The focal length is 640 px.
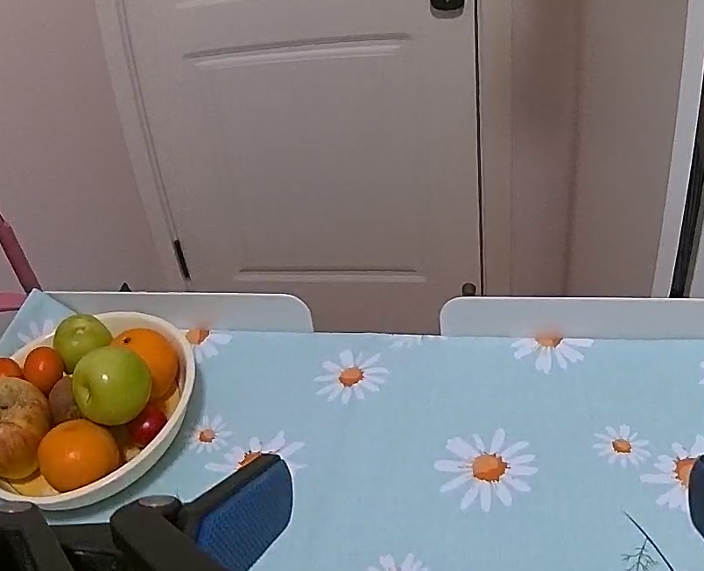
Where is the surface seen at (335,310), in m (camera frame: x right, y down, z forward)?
(-0.042, 0.064, 1.685)

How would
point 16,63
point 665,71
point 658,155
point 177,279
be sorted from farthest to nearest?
point 177,279 > point 16,63 > point 658,155 > point 665,71

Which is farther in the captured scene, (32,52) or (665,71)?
(32,52)

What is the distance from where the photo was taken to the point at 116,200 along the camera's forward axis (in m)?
1.482

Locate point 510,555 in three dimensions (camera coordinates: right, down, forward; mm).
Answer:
(87, 157, 346)

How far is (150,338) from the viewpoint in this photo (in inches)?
18.89

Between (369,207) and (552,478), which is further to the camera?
(369,207)

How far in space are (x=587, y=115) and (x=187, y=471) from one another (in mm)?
899

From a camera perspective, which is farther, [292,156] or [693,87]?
[292,156]

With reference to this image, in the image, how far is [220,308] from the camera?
544 mm

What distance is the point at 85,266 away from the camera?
1.376 m

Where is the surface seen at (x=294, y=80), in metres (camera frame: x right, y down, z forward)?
(-0.132, -0.431, 1.340)

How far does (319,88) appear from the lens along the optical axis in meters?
1.339

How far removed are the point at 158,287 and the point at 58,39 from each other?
71.0cm

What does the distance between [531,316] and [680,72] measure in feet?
0.722

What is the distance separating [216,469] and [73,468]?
10.2 cm

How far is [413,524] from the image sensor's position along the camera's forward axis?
1.231 ft

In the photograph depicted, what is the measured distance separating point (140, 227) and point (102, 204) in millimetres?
181

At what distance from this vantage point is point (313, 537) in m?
0.378

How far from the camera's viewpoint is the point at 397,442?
43.2 cm

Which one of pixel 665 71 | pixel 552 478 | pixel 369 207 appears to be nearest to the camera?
pixel 552 478

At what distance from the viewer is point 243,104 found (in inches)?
55.04

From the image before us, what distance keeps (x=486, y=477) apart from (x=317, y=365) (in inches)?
6.57
